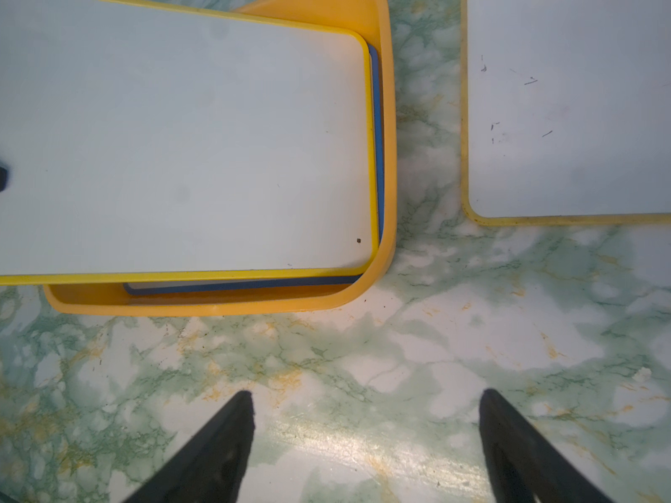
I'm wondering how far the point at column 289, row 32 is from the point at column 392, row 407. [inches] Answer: The real-world distance between the point at column 392, row 407 and the point at column 289, row 32 is approximately 10.6 inches.
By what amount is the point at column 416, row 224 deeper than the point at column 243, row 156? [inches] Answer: In this image, the point at column 416, row 224 is behind the point at column 243, row 156 by roughly 1.6 inches.
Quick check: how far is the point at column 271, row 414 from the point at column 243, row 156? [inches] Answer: A string stretched from the point at column 271, row 414 to the point at column 243, row 156 would measure 8.0 inches.
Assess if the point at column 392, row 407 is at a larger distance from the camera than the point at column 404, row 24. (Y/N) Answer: N
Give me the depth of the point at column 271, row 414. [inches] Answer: The point at column 271, row 414 has a depth from the camera of 10.0 inches.
